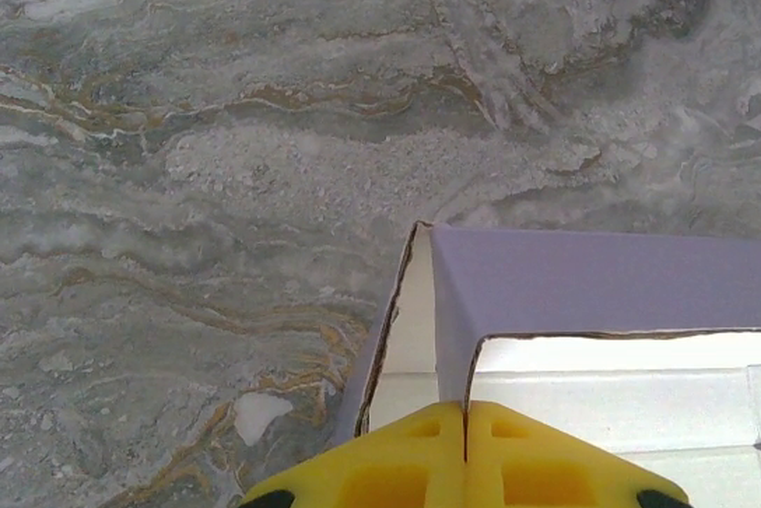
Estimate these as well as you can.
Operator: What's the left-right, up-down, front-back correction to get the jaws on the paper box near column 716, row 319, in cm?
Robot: Right 4.8 centimetres; up 1.3 centimetres; forward 1.7 centimetres
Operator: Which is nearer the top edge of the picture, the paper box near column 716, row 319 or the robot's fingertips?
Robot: The paper box near column 716, row 319
